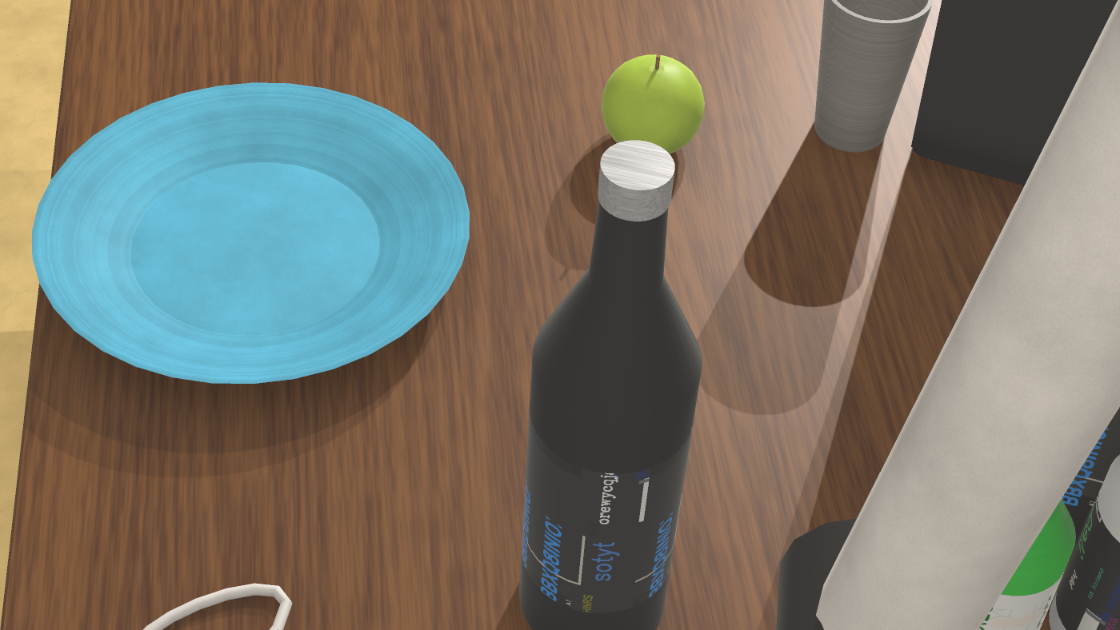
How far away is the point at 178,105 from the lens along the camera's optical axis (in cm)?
117.0

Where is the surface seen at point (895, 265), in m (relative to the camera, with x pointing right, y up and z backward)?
(0.208, 0.031, -1.133)

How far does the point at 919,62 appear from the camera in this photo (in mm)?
1272

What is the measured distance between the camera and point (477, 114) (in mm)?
1212

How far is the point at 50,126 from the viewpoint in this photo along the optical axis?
2.448m

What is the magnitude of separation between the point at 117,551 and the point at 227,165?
0.976 ft

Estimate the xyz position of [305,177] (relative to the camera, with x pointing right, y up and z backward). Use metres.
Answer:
(-0.161, 0.087, -1.156)

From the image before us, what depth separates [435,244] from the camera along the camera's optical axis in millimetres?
1103

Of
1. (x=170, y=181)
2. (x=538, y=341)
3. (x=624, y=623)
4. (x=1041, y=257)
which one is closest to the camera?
(x=1041, y=257)

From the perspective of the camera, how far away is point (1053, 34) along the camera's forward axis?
1059 mm

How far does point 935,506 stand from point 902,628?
7.0 cm

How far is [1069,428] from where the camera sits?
59.7 cm

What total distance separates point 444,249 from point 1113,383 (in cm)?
57.1

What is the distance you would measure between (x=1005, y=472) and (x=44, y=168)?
6.470 ft

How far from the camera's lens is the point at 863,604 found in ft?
2.284

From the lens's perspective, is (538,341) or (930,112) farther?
(930,112)

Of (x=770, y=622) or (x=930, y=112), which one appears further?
(x=930, y=112)
